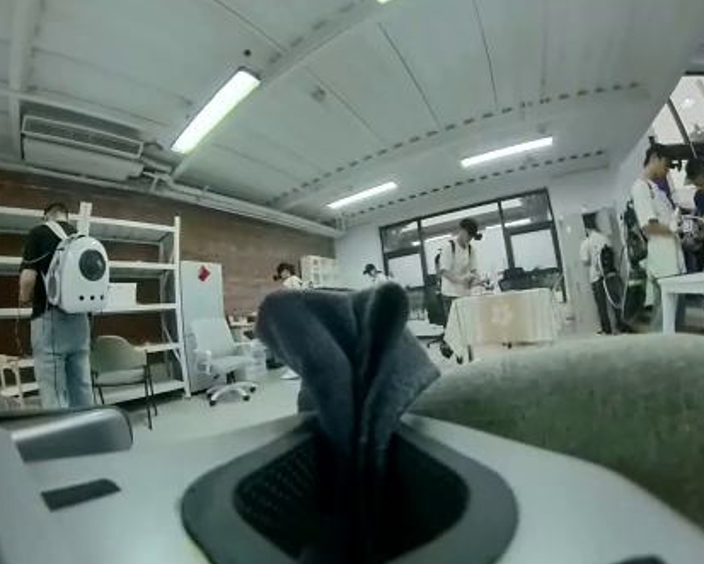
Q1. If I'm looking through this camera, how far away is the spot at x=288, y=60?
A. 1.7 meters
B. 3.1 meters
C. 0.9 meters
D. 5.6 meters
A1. A

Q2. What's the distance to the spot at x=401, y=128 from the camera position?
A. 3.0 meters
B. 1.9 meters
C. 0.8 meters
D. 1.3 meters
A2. A

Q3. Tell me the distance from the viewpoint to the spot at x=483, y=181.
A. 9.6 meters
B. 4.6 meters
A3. B

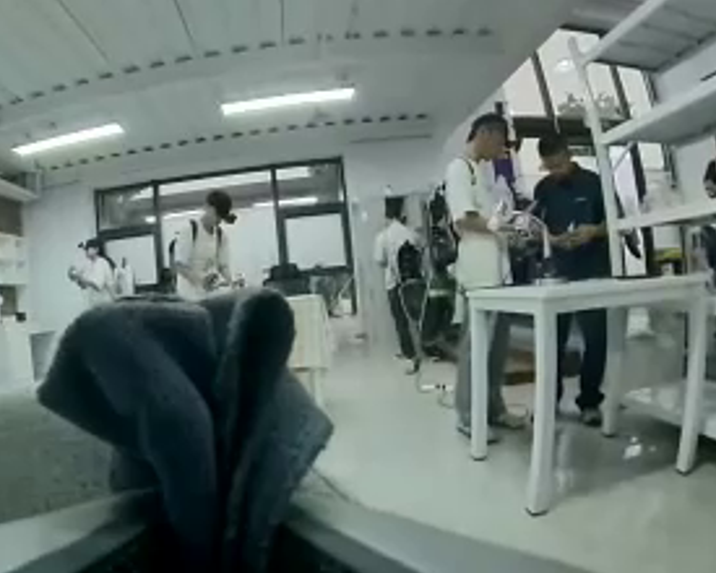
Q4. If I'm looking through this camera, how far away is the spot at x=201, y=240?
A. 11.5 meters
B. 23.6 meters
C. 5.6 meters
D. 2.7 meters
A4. D

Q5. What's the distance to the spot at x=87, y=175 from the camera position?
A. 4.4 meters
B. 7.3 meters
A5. A

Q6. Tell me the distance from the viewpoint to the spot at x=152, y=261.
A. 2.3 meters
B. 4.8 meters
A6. B

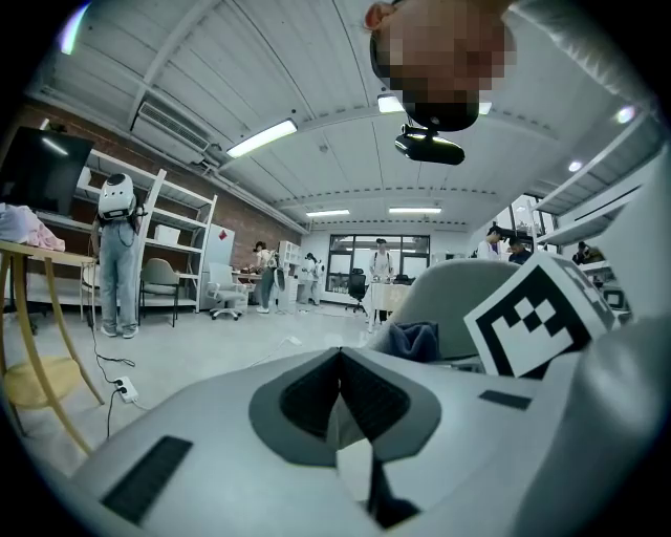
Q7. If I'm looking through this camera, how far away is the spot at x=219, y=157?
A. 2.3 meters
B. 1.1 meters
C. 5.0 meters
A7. A

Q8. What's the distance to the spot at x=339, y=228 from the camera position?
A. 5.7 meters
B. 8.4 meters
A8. A

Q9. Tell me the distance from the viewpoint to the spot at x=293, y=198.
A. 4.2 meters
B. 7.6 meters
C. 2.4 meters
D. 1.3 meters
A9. A

